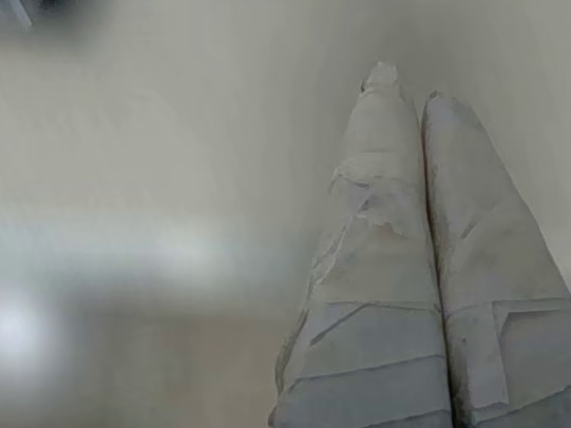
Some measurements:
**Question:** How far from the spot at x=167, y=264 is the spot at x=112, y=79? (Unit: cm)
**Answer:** 12.2 cm

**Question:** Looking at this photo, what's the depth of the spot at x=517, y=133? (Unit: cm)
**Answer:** 39.1 cm

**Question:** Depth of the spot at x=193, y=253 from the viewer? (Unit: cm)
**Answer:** 34.3 cm

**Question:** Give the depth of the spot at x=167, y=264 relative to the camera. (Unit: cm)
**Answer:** 34.1 cm

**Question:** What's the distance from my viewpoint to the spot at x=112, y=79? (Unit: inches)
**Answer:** 15.6 in

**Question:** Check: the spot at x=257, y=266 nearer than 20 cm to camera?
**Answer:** no

